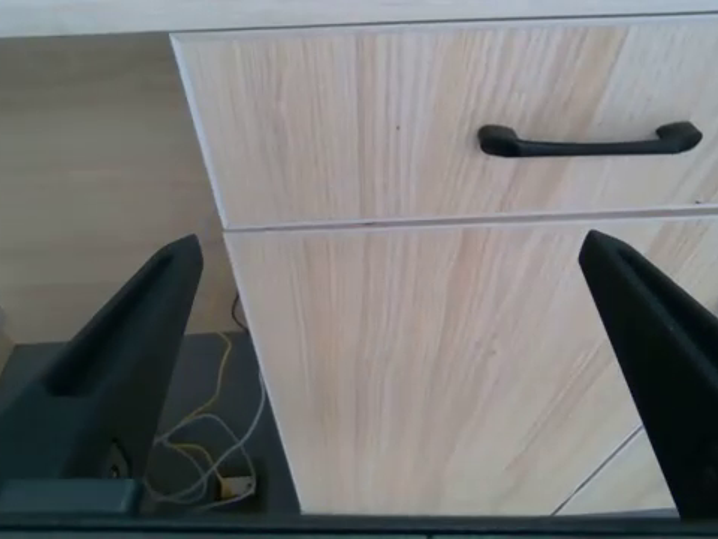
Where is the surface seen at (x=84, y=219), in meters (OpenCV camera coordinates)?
(-0.483, -0.088, 0.857)

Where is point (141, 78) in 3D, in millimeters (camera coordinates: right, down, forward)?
(-303, -266, 677)

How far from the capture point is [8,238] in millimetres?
878

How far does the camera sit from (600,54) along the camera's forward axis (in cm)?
28.1

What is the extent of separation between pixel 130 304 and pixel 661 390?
9.9 cm

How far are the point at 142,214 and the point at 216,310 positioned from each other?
29.5 centimetres

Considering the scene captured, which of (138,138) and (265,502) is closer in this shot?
(138,138)

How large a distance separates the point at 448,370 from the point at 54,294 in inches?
34.46

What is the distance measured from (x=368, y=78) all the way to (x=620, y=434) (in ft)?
2.03

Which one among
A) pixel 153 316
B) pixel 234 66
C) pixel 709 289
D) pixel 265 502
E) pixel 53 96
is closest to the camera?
pixel 153 316

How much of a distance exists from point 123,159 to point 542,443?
2.485 ft

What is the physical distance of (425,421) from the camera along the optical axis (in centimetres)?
59.6

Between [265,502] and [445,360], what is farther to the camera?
[265,502]

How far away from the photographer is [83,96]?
27.15 inches

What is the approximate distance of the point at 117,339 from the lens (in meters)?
0.08

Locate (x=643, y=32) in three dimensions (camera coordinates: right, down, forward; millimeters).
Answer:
(161, -134, 273)

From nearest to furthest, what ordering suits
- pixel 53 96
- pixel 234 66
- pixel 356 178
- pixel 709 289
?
pixel 234 66, pixel 356 178, pixel 709 289, pixel 53 96

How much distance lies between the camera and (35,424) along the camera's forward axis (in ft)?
0.22

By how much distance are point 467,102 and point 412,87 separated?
3.8cm

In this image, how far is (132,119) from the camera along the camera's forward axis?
2.367ft

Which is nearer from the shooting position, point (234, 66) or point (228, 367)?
point (234, 66)

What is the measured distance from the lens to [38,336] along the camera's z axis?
1.11 metres

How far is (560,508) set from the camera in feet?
2.92
